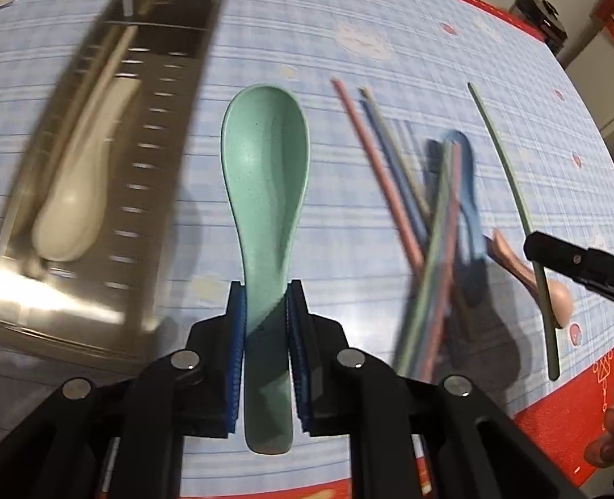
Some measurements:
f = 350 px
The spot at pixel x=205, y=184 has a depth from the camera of 8.4 inches.
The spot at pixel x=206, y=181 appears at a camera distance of 8.4 inches.
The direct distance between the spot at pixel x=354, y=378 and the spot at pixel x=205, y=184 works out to 6.7 inches.
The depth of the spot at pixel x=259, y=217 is 5.1 inches.
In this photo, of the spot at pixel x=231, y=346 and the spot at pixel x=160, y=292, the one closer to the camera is the spot at pixel x=231, y=346.
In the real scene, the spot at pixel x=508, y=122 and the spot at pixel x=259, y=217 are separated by 14.7 inches, point to point.
